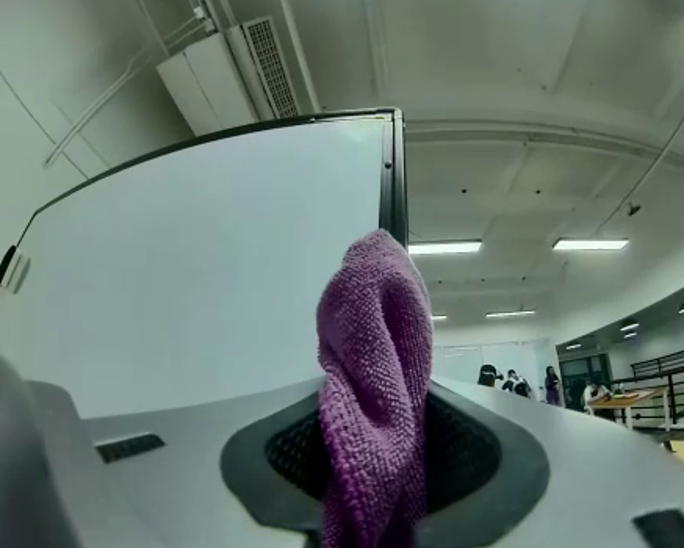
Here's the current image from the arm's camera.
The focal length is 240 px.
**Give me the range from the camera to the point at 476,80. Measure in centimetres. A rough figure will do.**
130 cm

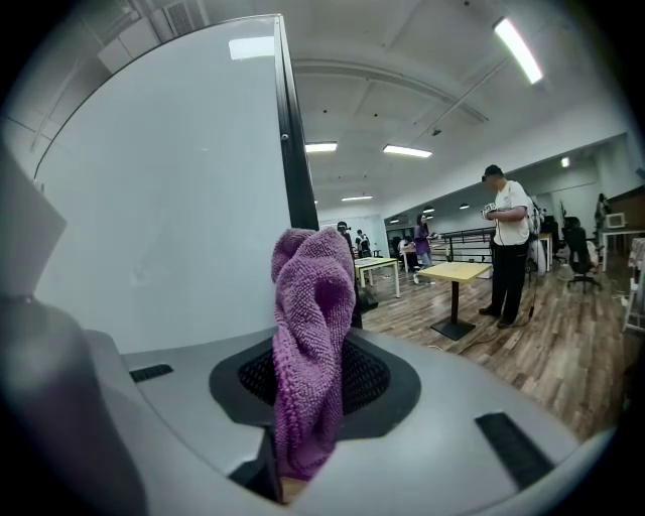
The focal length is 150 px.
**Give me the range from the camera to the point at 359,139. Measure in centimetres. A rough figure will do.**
312 cm

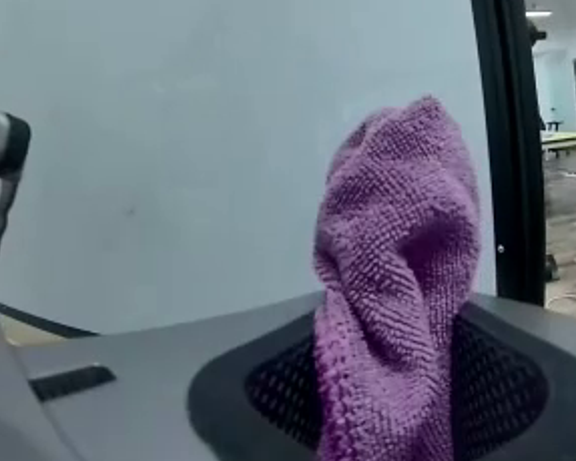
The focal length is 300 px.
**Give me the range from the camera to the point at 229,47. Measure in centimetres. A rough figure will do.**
22 cm

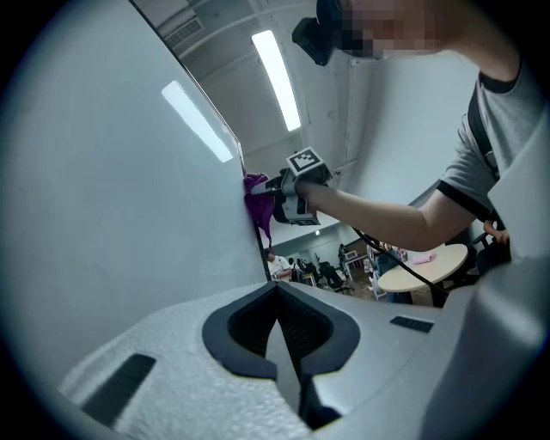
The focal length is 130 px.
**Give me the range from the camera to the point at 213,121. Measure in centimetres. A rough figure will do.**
28 cm

